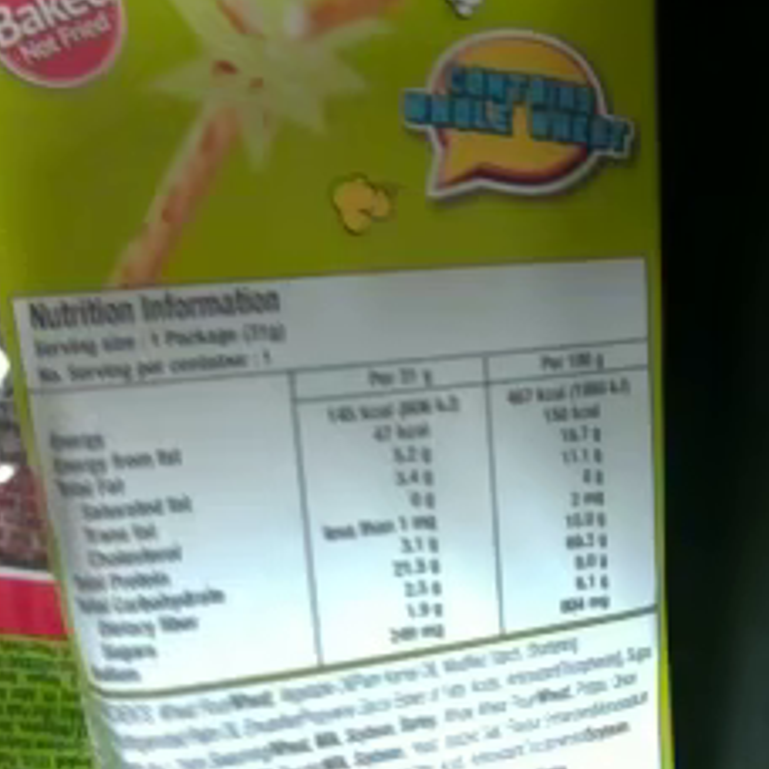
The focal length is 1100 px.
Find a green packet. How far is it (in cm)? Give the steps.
Pixel: (311, 86)
Opposite edges: (42, 477), (658, 456)
Size in pixels = √((658 - 42)² + (477 - 456)²) = 616 px
True size ≈ 7.2 cm
Depth = focal length × true size / size in pixels = 1100 × 7.2 / 616 = 12.9 cm
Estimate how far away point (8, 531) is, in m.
0.153
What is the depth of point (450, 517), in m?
0.130
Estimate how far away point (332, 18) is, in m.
0.118
